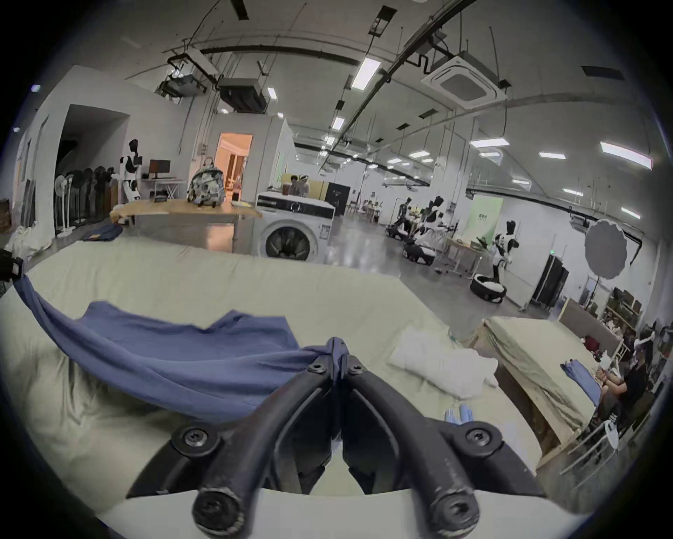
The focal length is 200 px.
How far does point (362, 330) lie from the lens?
606mm

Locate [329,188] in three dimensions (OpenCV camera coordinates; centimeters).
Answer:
(-28.6, -327.7, 763.0)

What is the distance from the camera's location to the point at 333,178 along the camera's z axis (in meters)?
7.51

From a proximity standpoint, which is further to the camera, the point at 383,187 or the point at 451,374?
the point at 383,187

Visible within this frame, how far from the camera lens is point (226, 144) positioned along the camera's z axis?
5.23 metres

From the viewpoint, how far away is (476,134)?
4.83m

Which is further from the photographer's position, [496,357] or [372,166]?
[372,166]

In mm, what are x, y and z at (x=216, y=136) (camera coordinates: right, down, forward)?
(-3798, -4226, 4659)

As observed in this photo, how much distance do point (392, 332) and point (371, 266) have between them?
274.9cm

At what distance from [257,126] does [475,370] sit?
7059mm

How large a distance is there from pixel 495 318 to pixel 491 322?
0.265ft

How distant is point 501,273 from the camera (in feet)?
9.70

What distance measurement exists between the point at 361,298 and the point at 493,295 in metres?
3.49

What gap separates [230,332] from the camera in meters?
0.43

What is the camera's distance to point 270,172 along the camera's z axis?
5536 millimetres

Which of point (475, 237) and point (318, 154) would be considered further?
point (318, 154)

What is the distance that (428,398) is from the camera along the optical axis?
0.39m

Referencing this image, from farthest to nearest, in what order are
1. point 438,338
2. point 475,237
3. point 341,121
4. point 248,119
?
1. point 341,121
2. point 248,119
3. point 475,237
4. point 438,338

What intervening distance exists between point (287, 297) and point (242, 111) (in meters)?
6.89

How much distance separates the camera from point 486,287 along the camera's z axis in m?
2.92

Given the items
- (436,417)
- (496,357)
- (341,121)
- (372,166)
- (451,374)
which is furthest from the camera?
(372,166)

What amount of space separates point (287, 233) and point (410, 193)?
6946 millimetres

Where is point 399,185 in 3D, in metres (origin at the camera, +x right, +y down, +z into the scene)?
(2.458, -3.280, 7.148)
